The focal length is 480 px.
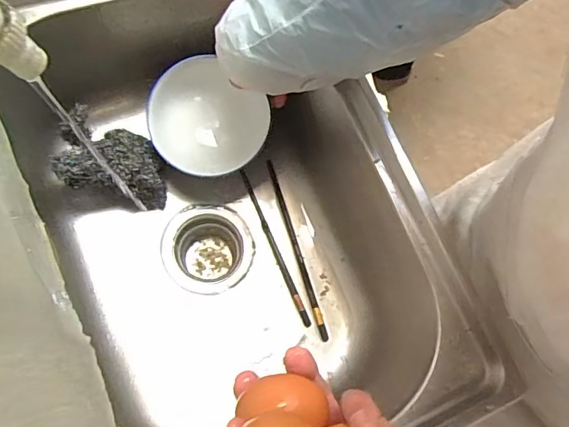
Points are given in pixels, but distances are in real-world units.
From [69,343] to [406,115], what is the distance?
1.15 m

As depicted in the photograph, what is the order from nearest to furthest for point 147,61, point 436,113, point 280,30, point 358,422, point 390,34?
point 358,422, point 390,34, point 280,30, point 147,61, point 436,113

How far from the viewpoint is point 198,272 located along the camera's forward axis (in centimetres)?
64.3

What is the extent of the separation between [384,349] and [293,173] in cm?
24.7

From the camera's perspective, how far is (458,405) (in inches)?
16.25

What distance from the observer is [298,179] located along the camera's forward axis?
637 mm

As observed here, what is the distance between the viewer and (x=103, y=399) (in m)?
0.36

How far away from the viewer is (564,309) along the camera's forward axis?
24.3 centimetres

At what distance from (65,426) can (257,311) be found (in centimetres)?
29.7

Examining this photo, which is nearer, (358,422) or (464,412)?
(358,422)

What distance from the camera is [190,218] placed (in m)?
0.61

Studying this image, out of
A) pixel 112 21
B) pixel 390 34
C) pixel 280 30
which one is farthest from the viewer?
pixel 112 21

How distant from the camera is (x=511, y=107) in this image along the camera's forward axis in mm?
1381

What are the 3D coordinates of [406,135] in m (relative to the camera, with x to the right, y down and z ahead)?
(0.339, -0.218, 1.350)

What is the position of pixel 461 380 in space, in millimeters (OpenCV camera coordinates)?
(155, 146, 424)

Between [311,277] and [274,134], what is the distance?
19.1 centimetres

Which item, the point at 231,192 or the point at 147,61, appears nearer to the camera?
the point at 147,61

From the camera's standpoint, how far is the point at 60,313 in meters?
0.37

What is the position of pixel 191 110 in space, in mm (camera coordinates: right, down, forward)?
(-111, -122, 575)

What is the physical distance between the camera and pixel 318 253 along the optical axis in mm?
613

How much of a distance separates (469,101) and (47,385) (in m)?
1.32

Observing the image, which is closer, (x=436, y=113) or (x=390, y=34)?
(x=390, y=34)

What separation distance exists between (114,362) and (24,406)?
25.2 cm
